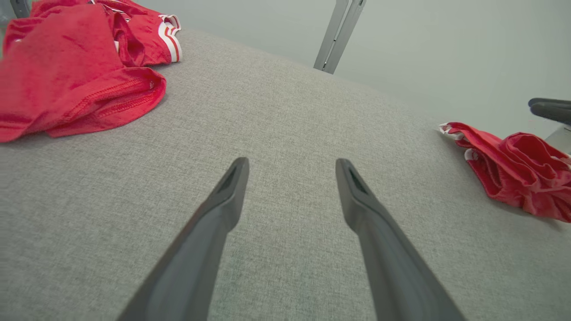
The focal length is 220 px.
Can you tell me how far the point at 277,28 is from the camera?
2.211 feet

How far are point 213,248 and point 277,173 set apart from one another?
0.429 ft

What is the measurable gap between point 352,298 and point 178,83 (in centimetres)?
27.0

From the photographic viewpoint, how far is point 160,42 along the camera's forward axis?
259 mm

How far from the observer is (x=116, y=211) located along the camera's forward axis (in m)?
0.145

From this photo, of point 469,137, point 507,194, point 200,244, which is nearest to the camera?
point 200,244

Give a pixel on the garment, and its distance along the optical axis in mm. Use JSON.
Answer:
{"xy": [513, 173], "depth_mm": 230}

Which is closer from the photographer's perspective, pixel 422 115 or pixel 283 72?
pixel 283 72

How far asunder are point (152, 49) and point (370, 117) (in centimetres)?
29.4

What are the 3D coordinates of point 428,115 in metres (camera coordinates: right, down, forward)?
(0.271, -0.072, 0.405)

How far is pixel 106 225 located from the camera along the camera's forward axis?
139 millimetres

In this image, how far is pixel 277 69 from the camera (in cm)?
35.4

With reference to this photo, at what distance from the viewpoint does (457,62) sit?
0.690 m

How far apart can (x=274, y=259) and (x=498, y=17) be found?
902 mm

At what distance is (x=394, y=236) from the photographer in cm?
6.5

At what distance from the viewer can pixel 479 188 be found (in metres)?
0.263

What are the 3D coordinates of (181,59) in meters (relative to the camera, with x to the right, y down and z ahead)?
(-0.136, -0.124, 0.281)

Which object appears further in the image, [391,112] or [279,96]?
[391,112]
